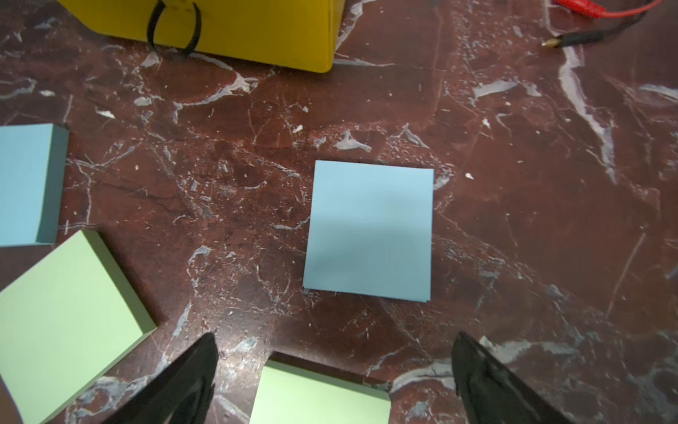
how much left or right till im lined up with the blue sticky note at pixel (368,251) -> right: 21 millimeters
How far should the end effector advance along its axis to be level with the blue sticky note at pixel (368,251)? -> 61 millimeters
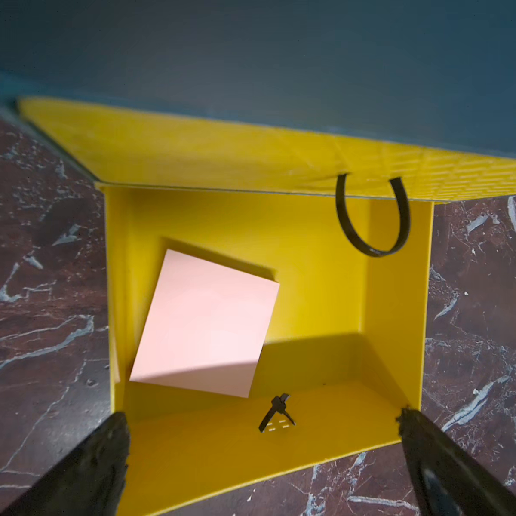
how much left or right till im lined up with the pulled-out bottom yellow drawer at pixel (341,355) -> right: 64 millimeters
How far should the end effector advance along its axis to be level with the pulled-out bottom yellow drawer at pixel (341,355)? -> 117 millimeters
